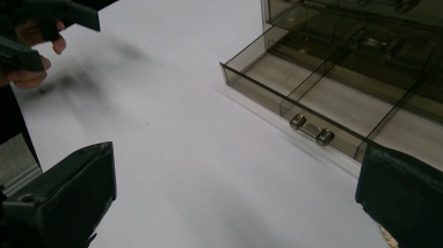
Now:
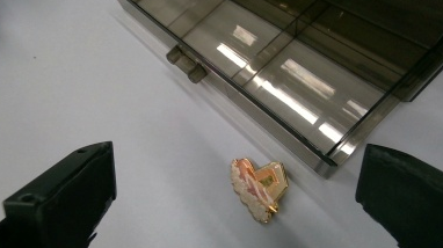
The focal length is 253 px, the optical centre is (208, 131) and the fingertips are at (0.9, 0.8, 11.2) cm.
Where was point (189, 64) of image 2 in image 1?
[315, 129]
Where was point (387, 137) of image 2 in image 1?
out of view
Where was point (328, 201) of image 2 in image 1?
out of view
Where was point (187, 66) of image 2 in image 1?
[314, 131]
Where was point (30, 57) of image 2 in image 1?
[143, 124]
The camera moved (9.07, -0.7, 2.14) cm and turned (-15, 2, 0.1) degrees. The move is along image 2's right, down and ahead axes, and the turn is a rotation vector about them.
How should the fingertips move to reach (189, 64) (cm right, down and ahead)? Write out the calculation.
Same point in image 1: (315, 129)
Lens distortion: small
Corrected for the turn = (315, 129) rotated by (15, -2, -0.1) degrees = (308, 61)
Shift in x = 308 − 189 = 119 px
Pixels from centre = 308 − 208 = 100 px
Depth = (focal length × move right − pixels from centre × move ahead) / shift = (253 × 9.07 − 100 × 2.14) / 119 = (2294.71 − 214) / 119 = 2080.71 / 119 = 17.5 cm
Right of the camera = (x − centre x) × depth / focal length = (189 − 208) × 17.5 / 253 = -1.3 cm
Down from the camera = (y − centre y) × depth / focal length = (64 − 131) × 17.5 / 253 = -4.6 cm
From the fingertips = (right, down, depth) − fingertips = (-1.3, -4.6, 17.5) − (0.9, 0.8, 11.2) = (-2.2, -5.4, 6.3) cm
Would the fingertips close on that exact spot? no
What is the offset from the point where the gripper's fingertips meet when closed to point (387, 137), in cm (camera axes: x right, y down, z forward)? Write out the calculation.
Same point in image 1: out of view, so can't triangulate
Depth by eye ≈ 14.0 cm
Right of the camera = (x − centre x) × depth / focal length = (387 − 208) × 14.0 / 253 = 9.9 cm
Down from the camera = (y − centre y) × depth / focal length = (137 − 131) × 14.0 / 253 = 0.3 cm
From the fingertips = (right, down, depth) − fingertips = (9.9, 0.3, 14.0) − (0.9, 0.8, 11.2) = (9.0, -0.5, 2.8) cm
Would the fingertips close on that exact spot? no
